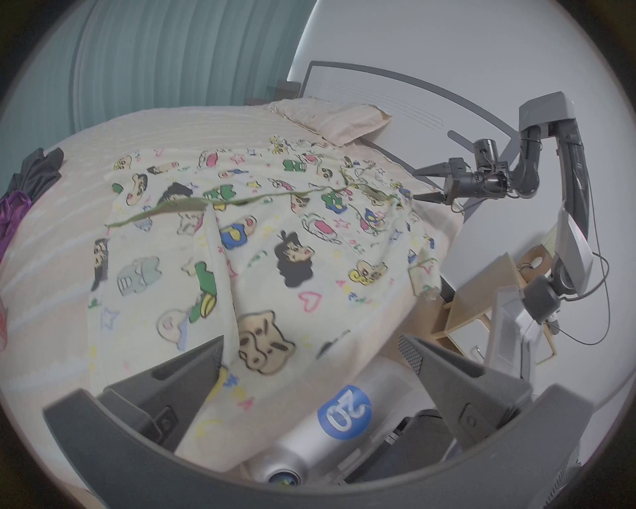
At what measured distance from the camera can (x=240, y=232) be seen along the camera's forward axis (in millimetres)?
173

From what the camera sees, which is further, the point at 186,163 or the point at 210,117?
the point at 210,117

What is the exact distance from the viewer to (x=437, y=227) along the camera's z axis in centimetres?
40.9

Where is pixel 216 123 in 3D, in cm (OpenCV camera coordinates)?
(-35.0, -45.7, 45.2)

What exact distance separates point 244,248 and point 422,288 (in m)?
0.222

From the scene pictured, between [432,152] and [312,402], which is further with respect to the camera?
[432,152]

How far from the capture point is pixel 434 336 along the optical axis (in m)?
0.675

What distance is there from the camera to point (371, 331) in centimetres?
15.9

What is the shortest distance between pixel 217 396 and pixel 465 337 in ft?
2.695

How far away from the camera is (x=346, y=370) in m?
0.133

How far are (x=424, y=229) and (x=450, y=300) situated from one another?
79.7 centimetres

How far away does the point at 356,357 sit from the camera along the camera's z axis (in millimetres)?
142

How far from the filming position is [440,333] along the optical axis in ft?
2.071

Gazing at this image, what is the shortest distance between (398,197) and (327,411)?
0.426m

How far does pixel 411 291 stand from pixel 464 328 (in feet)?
1.901

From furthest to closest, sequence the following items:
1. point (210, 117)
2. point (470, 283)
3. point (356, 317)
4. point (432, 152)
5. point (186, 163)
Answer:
point (470, 283), point (432, 152), point (210, 117), point (186, 163), point (356, 317)

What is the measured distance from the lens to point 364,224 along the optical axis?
0.892ft

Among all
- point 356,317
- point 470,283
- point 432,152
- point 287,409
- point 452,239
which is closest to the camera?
point 287,409

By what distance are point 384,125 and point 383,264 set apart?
0.893 meters

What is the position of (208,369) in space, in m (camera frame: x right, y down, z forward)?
(-0.051, 0.054, 0.063)

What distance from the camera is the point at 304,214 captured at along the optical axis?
0.743 feet

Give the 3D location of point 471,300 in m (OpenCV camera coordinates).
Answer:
(0.675, 0.201, 0.572)

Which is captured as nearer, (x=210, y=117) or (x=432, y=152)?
(x=210, y=117)
